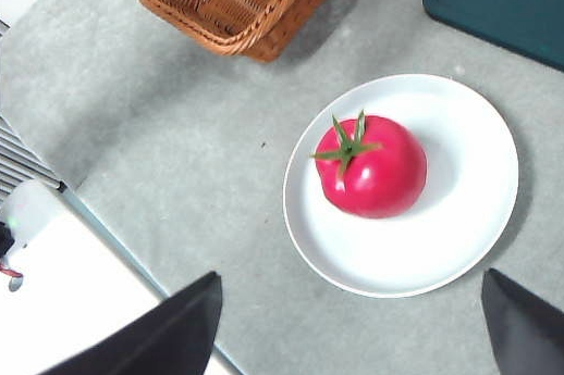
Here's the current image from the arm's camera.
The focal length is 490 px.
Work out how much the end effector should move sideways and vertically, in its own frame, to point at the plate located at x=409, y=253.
0.043 m right and 0.119 m down
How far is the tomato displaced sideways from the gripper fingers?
0.013 m right
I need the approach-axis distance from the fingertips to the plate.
0.213 m
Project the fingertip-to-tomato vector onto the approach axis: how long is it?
0.211 m
